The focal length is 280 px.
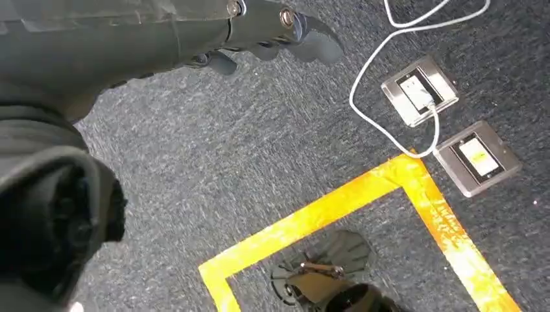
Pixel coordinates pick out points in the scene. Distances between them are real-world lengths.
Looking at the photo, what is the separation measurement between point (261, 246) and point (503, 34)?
0.614 m

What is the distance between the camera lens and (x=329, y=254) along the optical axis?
555 mm

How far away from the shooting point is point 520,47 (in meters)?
0.477

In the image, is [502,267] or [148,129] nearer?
[502,267]

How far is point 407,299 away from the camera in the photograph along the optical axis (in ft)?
1.695

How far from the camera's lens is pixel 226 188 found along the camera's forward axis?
0.646 m

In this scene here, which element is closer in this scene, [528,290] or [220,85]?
[528,290]

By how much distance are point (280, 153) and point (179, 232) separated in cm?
32.0

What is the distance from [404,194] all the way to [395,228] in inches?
2.68

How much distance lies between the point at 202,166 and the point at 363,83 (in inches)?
16.12

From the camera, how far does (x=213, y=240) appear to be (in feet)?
2.131

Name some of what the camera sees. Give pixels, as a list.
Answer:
- white cable [388,39]

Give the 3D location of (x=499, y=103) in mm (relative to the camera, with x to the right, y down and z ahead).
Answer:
(387, -95, 483)

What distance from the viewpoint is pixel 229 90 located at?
0.656 metres

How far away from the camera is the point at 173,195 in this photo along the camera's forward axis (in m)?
0.688

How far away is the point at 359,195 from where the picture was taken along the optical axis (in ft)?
1.811

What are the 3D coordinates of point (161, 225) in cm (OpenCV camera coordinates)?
(-29.8, 17.2, 69.5)
